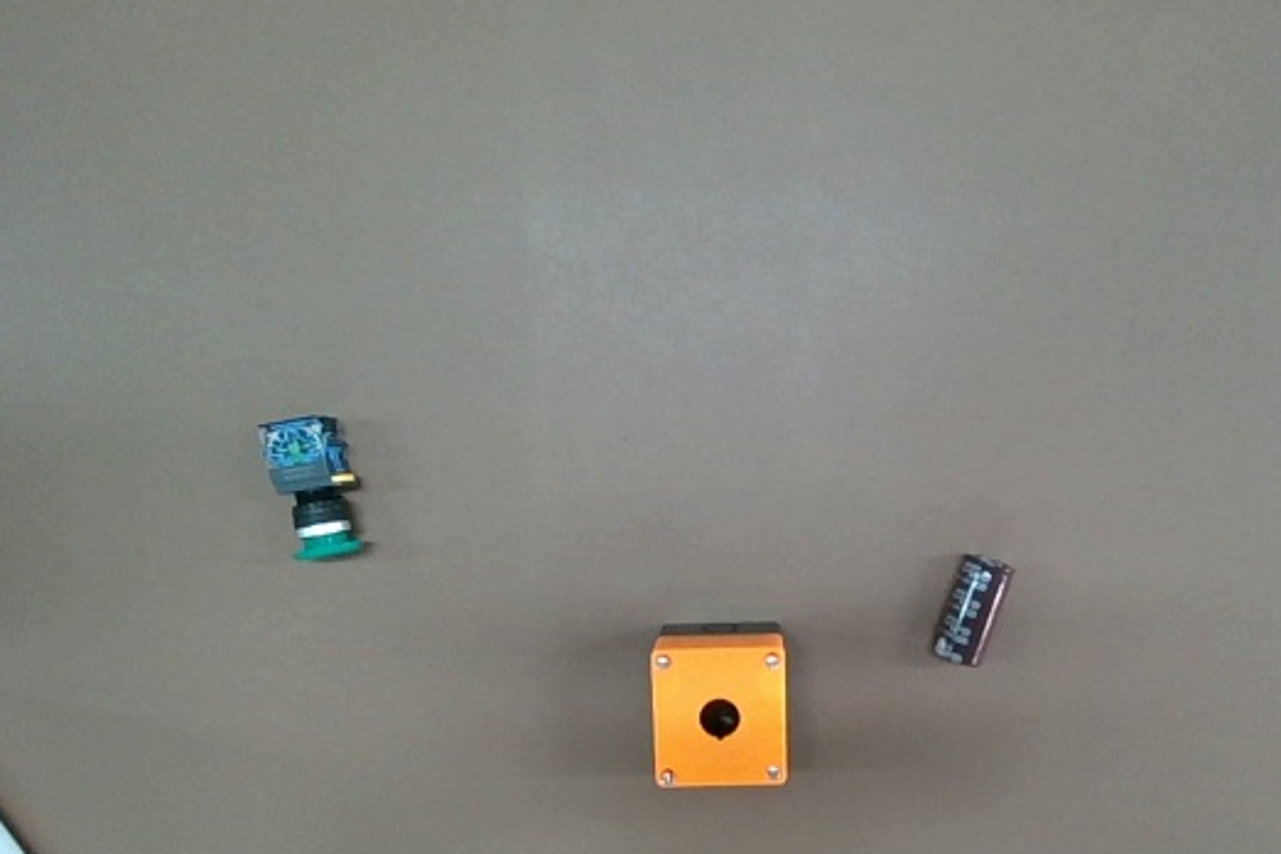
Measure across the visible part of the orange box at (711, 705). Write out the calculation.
Real span ~ 7.0 cm
Opposite edges: (653, 705), (784, 705)
Span in the image = 784 - 653 = 131 px
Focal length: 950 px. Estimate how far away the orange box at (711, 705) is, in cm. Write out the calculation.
Distance = focal length * real span / span in the image = 950 * 7.0 / 131 = 50.8 cm
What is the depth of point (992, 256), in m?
0.537
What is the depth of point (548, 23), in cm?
51.1
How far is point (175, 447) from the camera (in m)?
0.546
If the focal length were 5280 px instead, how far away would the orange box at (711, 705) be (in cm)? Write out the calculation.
Distance = focal length * real span / span in the image = 5280 * 7.0 / 131 = 282.1 cm
